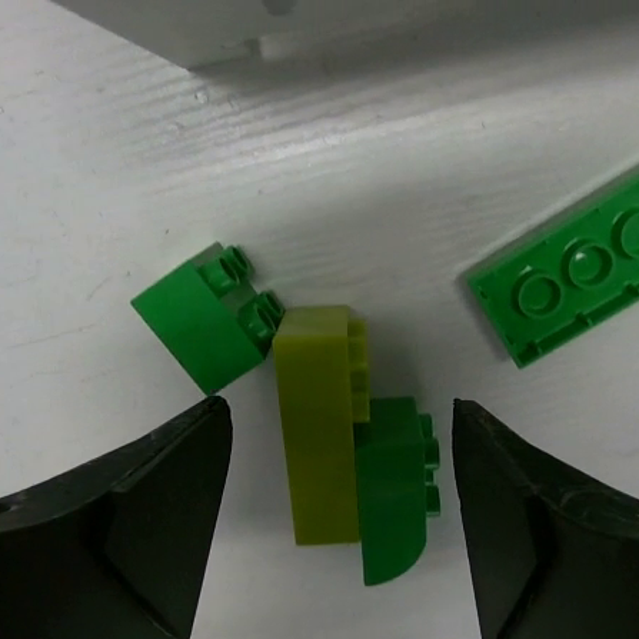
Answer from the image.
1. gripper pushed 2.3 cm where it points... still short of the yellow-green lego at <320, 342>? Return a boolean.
false
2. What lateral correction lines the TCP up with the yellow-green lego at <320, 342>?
Just about 0.4 cm to the left.
